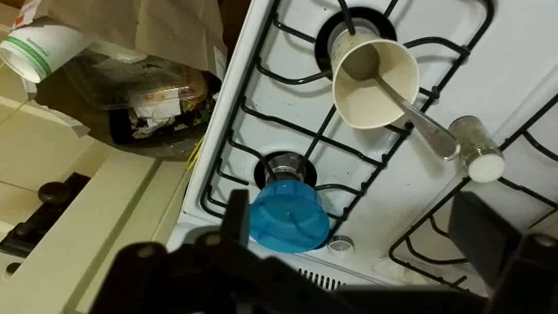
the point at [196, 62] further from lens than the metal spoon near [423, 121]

yep

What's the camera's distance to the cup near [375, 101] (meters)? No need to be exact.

0.41 m

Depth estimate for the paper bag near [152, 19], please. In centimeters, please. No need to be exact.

56 cm

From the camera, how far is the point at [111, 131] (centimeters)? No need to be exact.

73 cm

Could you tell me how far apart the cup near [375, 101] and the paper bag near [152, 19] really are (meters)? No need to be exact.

0.36 m

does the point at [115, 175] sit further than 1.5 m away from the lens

nope

